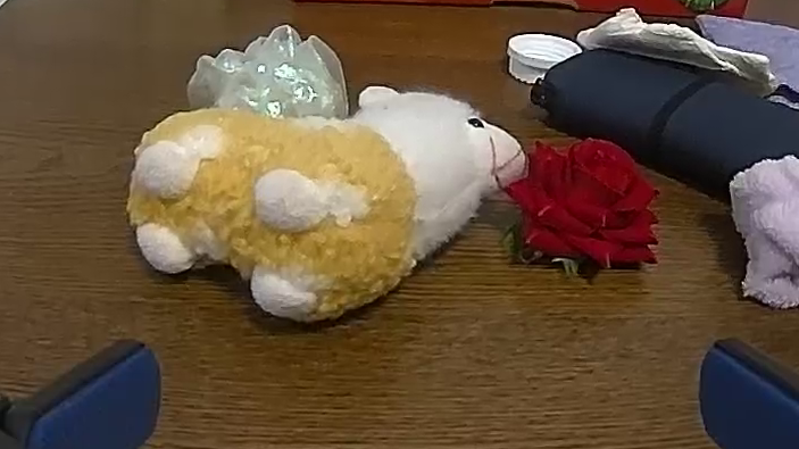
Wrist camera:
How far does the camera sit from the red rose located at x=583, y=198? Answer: 29.9cm
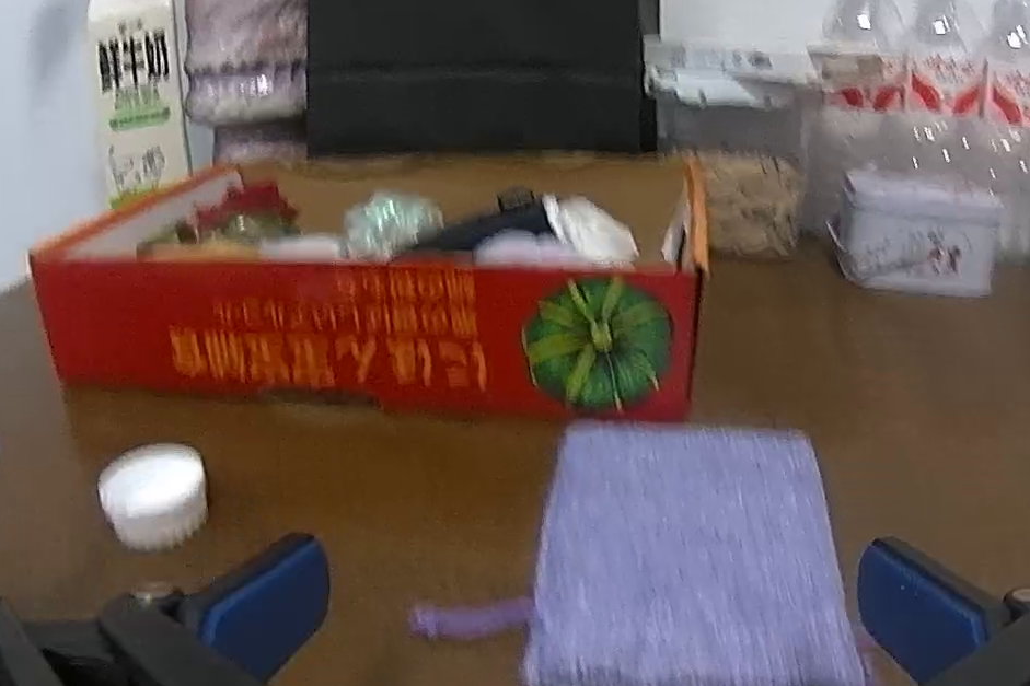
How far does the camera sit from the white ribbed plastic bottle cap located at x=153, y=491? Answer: 25.1cm
